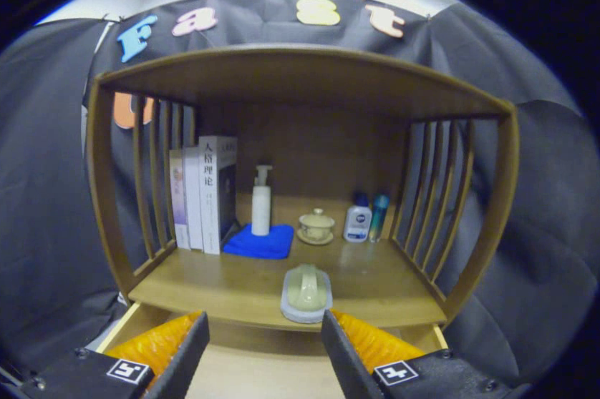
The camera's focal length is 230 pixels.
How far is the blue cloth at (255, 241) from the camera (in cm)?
50.7
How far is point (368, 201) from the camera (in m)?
0.515
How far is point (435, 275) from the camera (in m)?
0.335
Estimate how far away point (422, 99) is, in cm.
24.5
